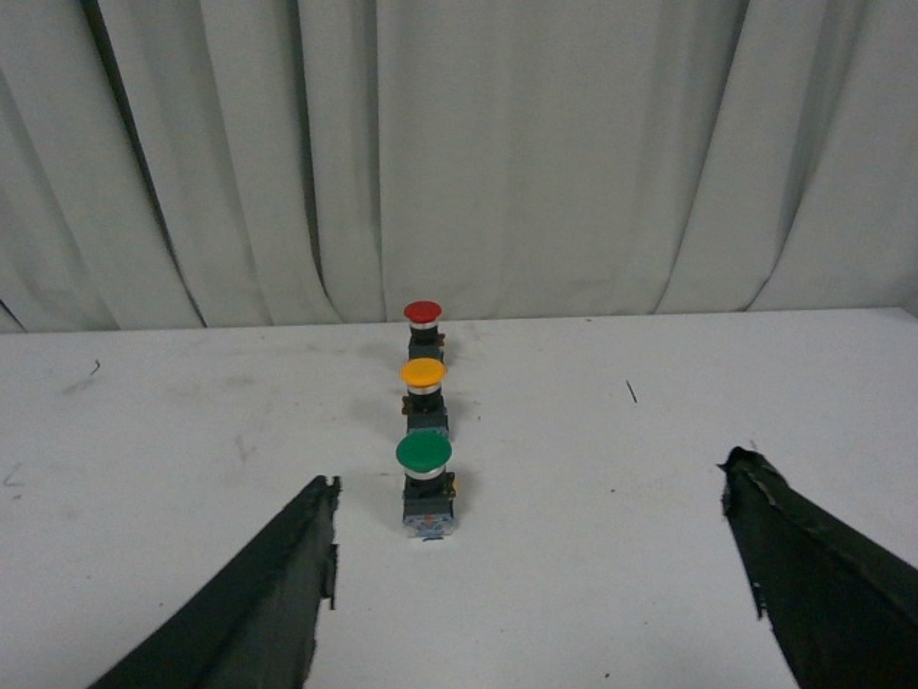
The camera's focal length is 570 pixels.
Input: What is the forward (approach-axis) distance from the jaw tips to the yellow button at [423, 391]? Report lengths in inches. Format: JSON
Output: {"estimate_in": 12.6}
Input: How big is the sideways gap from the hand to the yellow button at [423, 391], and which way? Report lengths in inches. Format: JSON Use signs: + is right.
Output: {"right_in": -1.6}
